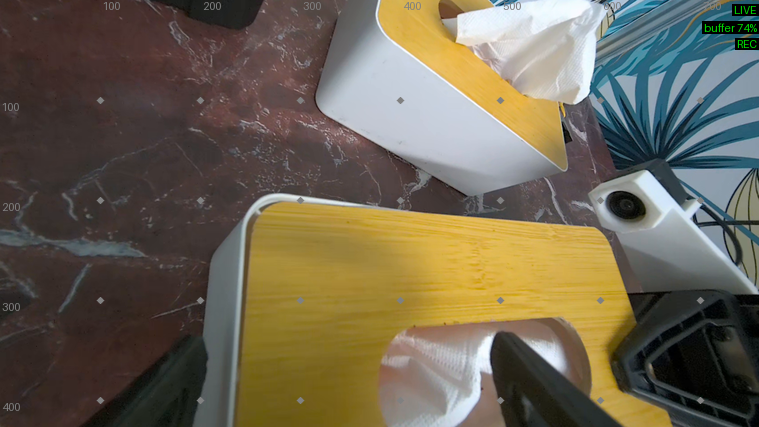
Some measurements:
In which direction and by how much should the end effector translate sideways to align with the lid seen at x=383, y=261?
right by 14 mm
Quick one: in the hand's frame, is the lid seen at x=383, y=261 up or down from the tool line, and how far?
up by 4 mm
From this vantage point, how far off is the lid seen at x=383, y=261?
122 mm
